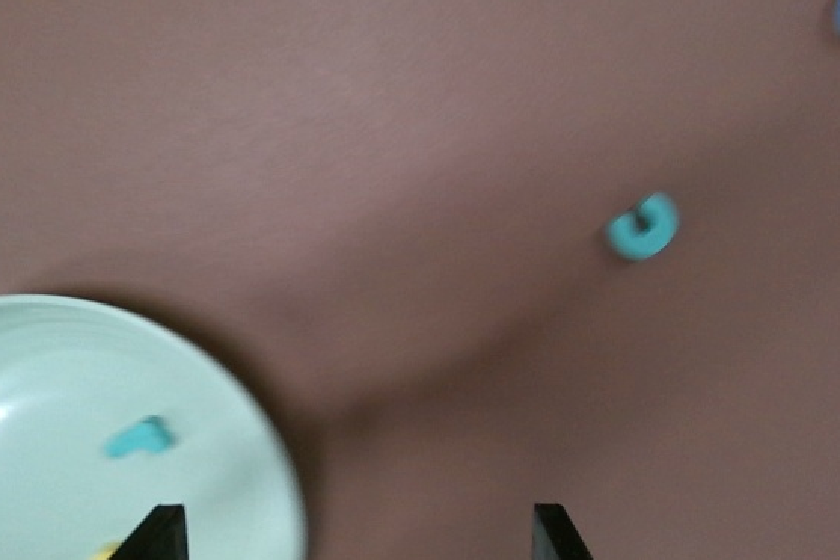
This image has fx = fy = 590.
<question>State the lateral offset of the green plate seen at (x=30, y=379) with respect to the gripper tips. (Unit: cm) No need to be exact.</question>
<answer>left by 15</answer>
<question>What is the remaining forward travel for the fingers to reach the green plate seen at (x=30, y=379), in cm? No need to be exact.</question>
<answer>8</answer>
<question>What up/down adjustment of the end effector, in its own frame, centers it on the green plate seen at (x=30, y=379), in cm? No need to be exact.</question>
<answer>up by 2</answer>
